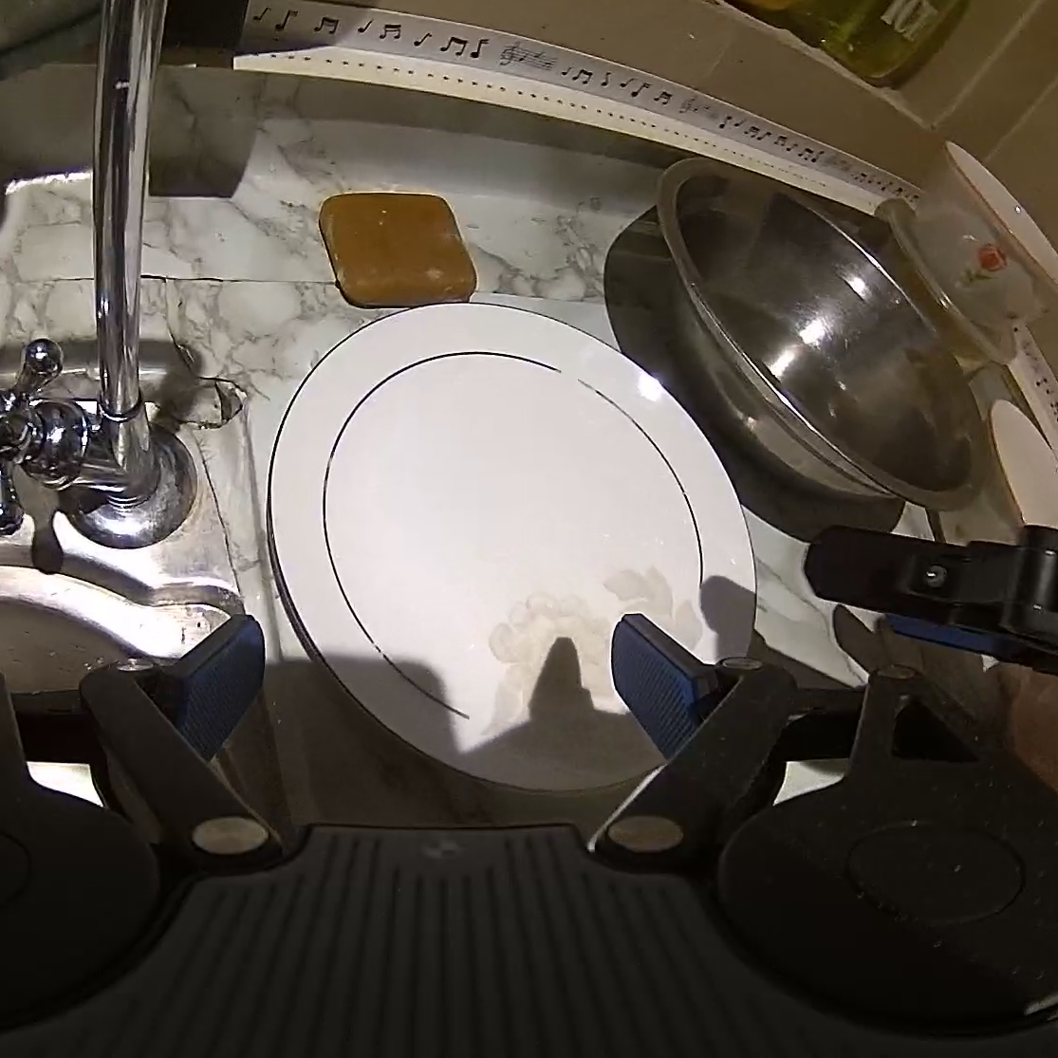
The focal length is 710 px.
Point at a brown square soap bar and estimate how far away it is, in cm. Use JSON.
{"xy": [397, 250], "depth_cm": 23.9}
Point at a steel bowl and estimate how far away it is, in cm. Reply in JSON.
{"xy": [818, 361], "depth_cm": 31.4}
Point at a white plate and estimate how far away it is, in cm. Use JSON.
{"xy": [486, 486], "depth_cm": 21.5}
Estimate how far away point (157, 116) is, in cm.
21.3
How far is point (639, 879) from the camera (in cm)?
5.3
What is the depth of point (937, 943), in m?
0.036
